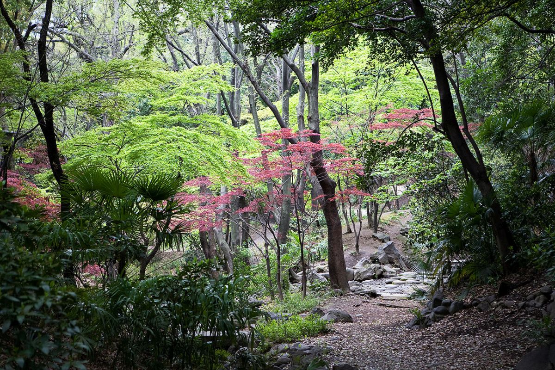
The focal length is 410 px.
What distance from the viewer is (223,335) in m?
4.21

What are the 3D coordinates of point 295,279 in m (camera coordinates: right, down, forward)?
(0.62, 3.19, 13.95)

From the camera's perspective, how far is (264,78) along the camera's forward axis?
23188 millimetres

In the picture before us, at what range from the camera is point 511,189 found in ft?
23.7

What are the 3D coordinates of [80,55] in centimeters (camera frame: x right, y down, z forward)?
(-721, -472, 1511)

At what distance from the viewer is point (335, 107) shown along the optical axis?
672 inches

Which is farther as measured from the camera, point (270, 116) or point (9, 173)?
point (270, 116)

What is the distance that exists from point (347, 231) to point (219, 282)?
1540 centimetres

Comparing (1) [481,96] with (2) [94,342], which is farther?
(1) [481,96]

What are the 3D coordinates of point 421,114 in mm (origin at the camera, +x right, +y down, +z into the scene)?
(4278, -2087, 12320)

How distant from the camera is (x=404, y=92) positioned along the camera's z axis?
1505 centimetres

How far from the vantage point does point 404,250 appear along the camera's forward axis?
678 inches

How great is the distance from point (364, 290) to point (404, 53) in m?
6.61

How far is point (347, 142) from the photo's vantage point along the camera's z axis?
14.0 m

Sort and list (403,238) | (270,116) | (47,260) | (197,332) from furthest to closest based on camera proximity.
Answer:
(270,116) → (403,238) → (197,332) → (47,260)

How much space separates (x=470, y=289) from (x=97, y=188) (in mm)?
6188

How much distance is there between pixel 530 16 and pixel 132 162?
813 centimetres

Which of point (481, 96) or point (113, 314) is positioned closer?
point (113, 314)

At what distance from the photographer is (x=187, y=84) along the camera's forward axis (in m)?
10.8

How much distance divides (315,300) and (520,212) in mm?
5166

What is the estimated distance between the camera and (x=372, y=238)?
18.0 metres

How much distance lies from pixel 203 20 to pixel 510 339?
916cm

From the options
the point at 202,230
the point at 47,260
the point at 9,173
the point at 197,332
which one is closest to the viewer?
the point at 47,260
